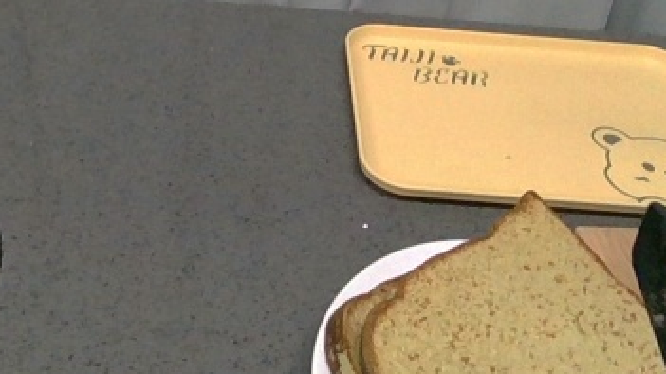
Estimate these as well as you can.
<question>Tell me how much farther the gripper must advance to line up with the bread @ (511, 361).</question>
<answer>About 14.8 cm along the axis.</answer>
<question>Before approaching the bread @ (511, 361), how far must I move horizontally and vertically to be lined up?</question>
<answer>Translate 10.8 cm right and 20.4 cm down.</answer>
